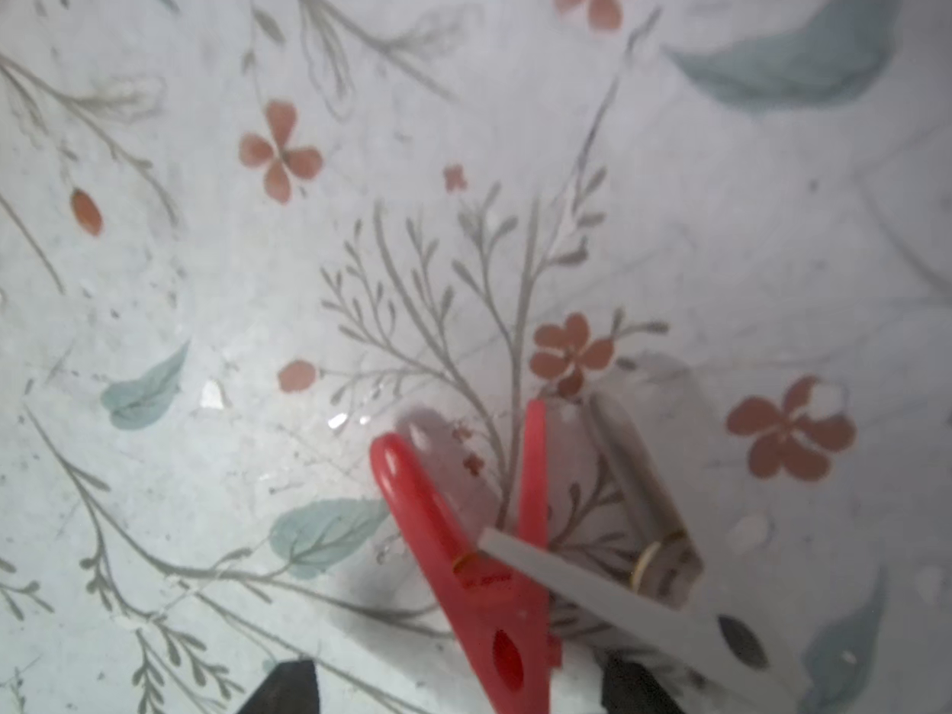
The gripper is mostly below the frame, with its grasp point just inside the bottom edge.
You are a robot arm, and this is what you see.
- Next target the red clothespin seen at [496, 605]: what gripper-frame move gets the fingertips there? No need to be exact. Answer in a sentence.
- The gripper-frame move from the fingertips to the red clothespin seen at [496, 605] is 0.01 m right, 0.02 m up and 0.00 m forward.
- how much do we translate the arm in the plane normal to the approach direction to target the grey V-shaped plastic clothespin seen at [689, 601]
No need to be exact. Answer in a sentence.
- Centering the claw on the grey V-shaped plastic clothespin seen at [689, 601] means moving it 0.03 m right and 0.03 m up.
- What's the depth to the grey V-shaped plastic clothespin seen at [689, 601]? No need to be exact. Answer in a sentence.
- Seen from the camera, the grey V-shaped plastic clothespin seen at [689, 601] lies at a depth of 0.08 m.
